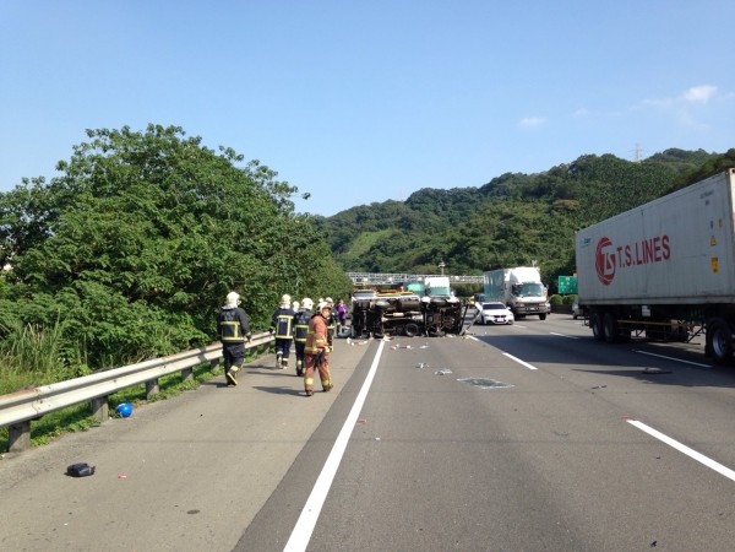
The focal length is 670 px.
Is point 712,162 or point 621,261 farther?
point 712,162

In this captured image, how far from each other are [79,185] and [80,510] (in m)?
19.2

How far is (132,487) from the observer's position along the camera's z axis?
613 centimetres

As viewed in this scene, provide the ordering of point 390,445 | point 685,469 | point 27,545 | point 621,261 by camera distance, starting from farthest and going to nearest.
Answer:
1. point 621,261
2. point 390,445
3. point 685,469
4. point 27,545

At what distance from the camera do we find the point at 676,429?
8.23m

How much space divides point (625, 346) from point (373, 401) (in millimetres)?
12754

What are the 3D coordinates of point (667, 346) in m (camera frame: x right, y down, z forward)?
(9.10, 2.14, 20.27)

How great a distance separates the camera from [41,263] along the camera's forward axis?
15.9 m

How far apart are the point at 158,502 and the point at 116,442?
9.02 feet

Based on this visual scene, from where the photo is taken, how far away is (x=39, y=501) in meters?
5.78

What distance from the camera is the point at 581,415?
9391mm

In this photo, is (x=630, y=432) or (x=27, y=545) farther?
(x=630, y=432)

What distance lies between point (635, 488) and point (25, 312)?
12703mm

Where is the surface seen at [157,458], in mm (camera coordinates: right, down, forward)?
(-2295, 1987, 7285)

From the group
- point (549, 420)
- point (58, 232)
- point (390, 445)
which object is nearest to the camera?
point (390, 445)

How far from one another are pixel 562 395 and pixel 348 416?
3.88 metres

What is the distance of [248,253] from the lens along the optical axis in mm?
20375

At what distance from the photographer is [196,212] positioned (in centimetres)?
2028

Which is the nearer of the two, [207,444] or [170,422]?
[207,444]

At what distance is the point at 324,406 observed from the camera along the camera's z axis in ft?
35.0

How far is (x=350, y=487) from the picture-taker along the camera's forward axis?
6.01 meters

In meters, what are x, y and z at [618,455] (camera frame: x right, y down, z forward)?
(2.63, 1.89, 7.01)

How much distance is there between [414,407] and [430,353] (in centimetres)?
1013
